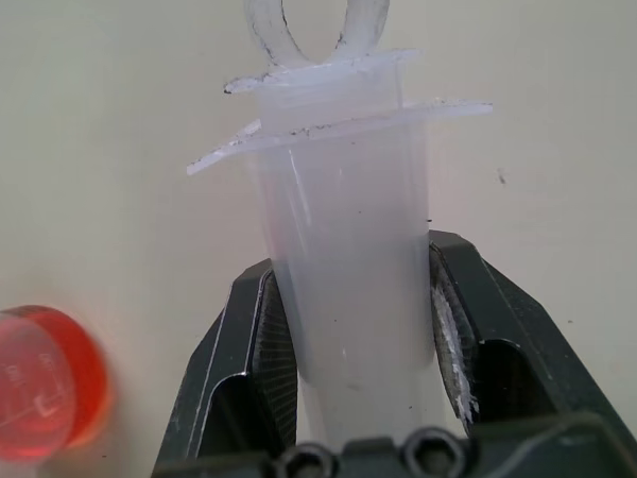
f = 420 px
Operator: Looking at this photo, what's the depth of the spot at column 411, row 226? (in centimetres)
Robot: approximately 7.8 centimetres
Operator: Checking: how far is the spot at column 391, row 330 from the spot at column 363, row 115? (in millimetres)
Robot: approximately 40 millimetres
